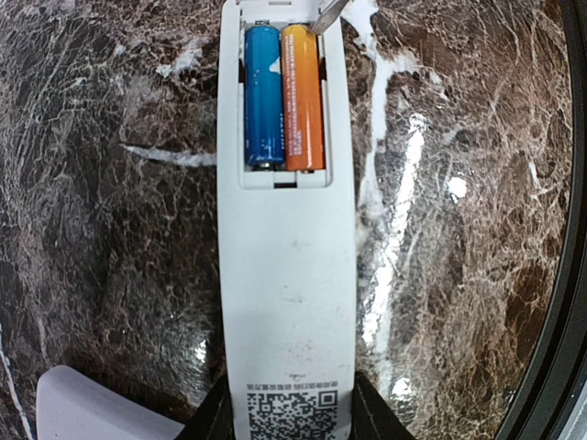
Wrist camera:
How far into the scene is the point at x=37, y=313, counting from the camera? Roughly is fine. 10 cm.
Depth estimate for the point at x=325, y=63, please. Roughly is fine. 8 cm.
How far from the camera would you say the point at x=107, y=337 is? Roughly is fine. 10 cm.
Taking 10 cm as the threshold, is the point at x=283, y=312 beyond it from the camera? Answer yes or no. No.
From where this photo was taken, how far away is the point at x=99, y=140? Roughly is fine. 10 cm.
